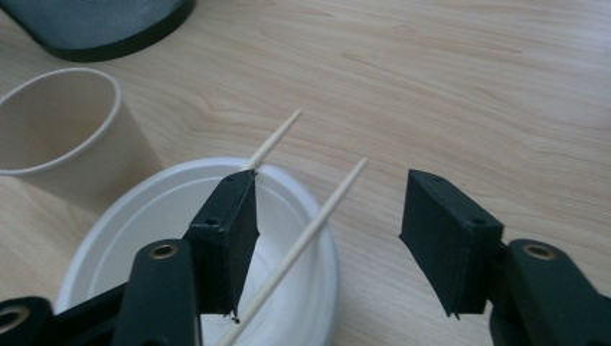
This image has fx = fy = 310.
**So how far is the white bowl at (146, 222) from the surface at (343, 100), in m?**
About 0.173 m.

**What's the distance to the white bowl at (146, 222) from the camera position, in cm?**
About 18.1 cm.

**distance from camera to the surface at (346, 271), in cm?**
About 18.7 cm.

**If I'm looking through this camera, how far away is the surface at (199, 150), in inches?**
About 9.8 in.

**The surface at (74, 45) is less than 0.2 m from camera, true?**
No.

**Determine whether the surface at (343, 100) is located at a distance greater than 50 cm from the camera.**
No.

